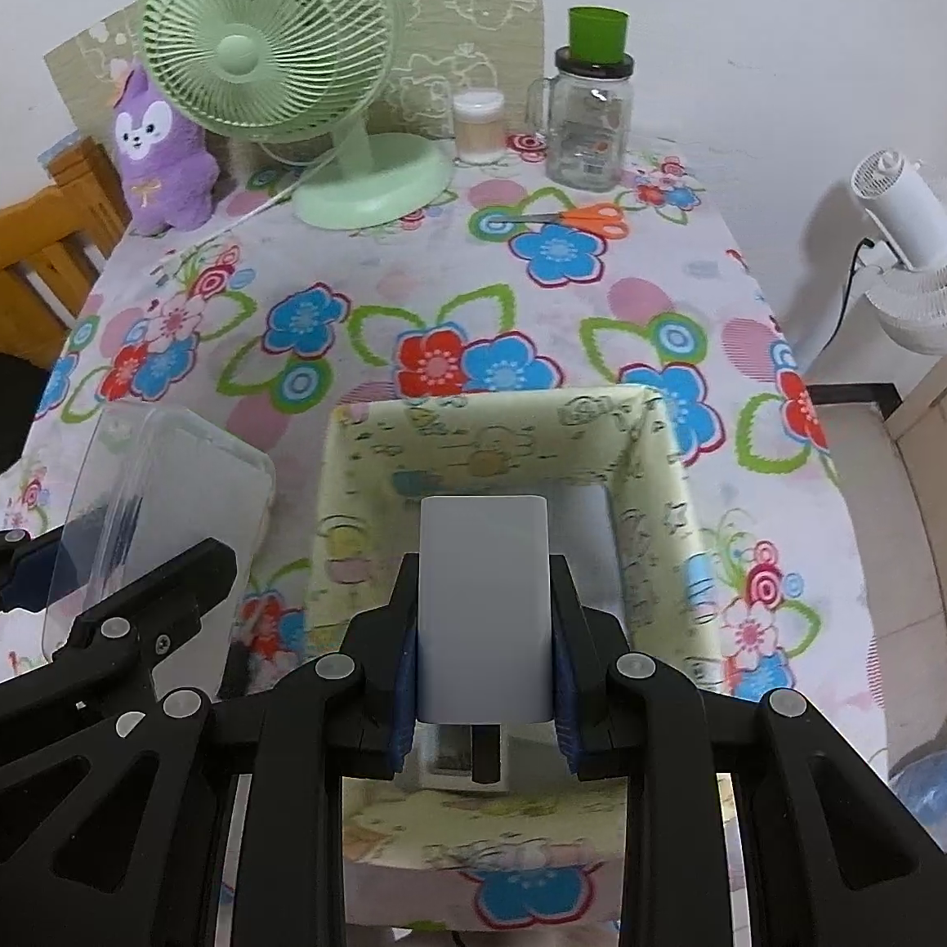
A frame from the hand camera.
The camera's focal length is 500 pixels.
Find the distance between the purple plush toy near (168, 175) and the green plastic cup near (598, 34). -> About 0.460 meters, straight-line.
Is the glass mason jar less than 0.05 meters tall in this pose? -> No
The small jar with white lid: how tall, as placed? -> I'd say 0.074 meters.
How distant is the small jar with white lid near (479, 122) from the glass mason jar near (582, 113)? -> Looks like 0.116 meters.
